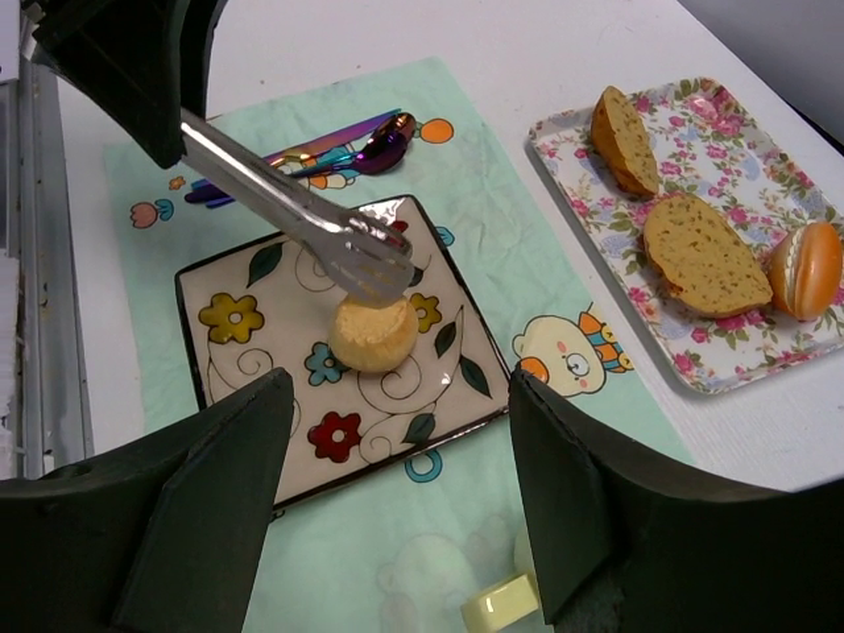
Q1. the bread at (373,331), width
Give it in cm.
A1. About 6.1 centimeters

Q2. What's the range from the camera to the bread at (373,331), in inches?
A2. About 13.6 inches

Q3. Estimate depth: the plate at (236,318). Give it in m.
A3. About 0.403 meters

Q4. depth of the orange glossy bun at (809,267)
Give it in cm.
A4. About 37.4 centimeters

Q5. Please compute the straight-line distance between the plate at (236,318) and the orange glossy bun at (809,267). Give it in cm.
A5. About 43.1 centimeters

